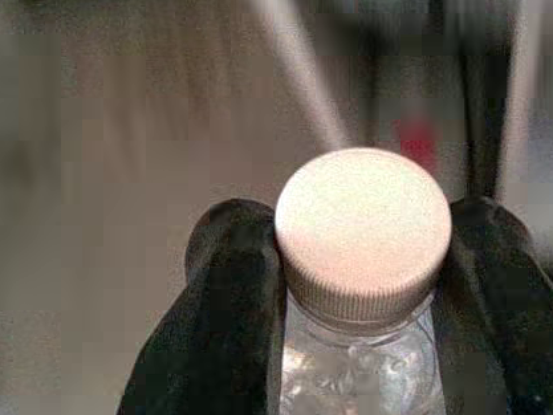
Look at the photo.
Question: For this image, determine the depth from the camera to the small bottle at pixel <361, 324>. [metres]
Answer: 0.085 metres

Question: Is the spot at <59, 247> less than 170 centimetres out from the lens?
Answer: Yes

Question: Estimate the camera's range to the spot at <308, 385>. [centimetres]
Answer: 11.4 centimetres

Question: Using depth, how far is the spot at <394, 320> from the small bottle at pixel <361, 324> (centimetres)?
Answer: 0.5 centimetres

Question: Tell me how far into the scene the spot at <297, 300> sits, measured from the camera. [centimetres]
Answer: 9.1 centimetres

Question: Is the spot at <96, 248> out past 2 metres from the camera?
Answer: No

